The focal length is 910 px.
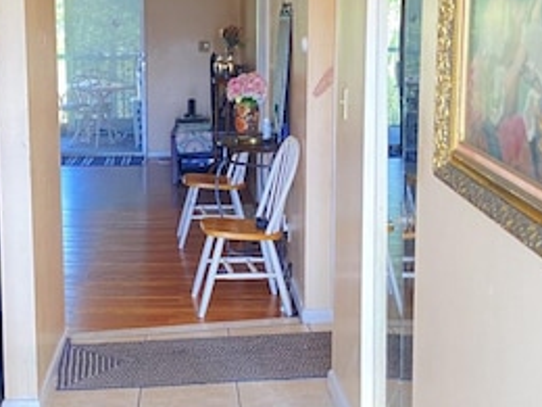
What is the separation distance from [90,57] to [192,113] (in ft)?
4.18

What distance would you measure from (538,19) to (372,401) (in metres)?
1.90

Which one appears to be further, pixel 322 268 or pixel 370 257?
pixel 322 268

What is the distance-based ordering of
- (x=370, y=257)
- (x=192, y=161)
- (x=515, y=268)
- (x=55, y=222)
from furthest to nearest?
(x=192, y=161)
(x=55, y=222)
(x=370, y=257)
(x=515, y=268)

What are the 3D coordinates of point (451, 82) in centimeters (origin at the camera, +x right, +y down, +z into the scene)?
(34, -23, 181)

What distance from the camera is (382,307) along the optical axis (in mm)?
2930

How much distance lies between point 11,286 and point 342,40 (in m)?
1.48

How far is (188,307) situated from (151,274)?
635mm

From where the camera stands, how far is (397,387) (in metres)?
2.81

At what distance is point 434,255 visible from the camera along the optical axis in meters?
2.07

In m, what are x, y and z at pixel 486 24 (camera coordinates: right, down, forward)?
(0.36, -0.31, 1.60)

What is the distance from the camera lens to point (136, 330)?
4202 mm

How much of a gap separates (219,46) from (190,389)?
19.1ft

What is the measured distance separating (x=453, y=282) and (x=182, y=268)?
3.48 meters

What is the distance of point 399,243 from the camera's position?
272cm

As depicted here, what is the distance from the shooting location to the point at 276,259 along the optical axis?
15.1ft

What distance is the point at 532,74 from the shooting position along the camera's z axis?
4.58 feet

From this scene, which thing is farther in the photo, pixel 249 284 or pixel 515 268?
pixel 249 284

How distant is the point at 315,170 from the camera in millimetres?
4199

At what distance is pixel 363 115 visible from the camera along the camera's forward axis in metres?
2.89

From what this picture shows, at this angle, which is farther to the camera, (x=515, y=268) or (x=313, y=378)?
(x=313, y=378)

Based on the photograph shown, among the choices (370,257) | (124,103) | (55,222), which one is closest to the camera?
(370,257)

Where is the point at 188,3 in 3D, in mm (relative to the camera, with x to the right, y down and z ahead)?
(-821, -1986, 8981)
